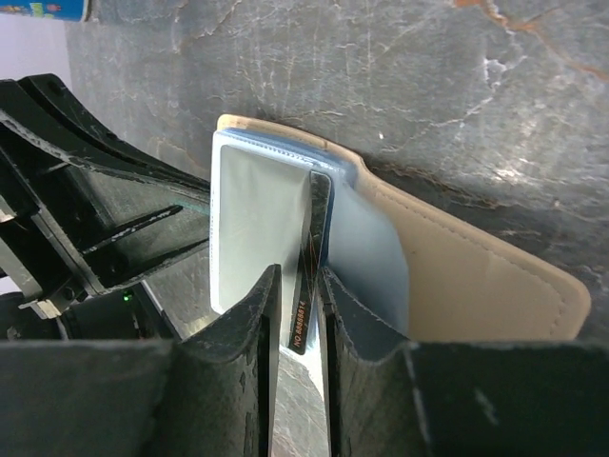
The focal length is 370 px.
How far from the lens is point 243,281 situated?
0.562ft

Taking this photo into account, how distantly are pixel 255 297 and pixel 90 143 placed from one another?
125 millimetres

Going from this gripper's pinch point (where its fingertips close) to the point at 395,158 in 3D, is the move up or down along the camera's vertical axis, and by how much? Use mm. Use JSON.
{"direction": "up", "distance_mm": 41}

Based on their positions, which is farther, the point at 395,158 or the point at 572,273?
the point at 395,158

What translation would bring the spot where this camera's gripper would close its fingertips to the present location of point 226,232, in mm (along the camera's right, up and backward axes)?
(-32, 16, -19)

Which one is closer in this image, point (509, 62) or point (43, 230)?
point (509, 62)

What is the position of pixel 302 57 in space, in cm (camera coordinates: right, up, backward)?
(0.0, 6.8, -14.6)

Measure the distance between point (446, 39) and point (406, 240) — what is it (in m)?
0.059

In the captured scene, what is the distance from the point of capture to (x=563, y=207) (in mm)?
90

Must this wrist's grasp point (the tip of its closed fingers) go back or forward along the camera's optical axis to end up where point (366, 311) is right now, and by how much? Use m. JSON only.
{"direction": "back", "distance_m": 0.052}

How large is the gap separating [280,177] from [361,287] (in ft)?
0.167

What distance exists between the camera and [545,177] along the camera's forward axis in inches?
3.59

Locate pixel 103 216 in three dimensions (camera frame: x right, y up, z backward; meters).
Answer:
(-0.095, 0.006, -0.177)

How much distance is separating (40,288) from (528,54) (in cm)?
19.8

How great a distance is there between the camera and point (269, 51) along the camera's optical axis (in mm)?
160

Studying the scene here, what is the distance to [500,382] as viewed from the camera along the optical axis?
32 mm

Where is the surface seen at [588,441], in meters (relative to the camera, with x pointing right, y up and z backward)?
(0.023, -0.017, -0.029)

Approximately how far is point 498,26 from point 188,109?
18.3 centimetres

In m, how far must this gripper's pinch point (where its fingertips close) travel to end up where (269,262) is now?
0.015

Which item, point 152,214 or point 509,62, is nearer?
point 509,62

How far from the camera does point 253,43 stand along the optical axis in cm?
16.6

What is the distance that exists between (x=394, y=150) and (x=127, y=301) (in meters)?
0.353

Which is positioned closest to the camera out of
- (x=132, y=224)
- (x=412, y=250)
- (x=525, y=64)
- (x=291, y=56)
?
(x=525, y=64)

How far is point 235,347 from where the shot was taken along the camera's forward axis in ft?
0.242

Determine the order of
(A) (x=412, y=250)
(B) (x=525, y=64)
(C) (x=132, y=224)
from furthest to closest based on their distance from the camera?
(C) (x=132, y=224), (A) (x=412, y=250), (B) (x=525, y=64)

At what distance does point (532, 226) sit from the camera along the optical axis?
96 millimetres

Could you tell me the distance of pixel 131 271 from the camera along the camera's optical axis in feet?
0.606
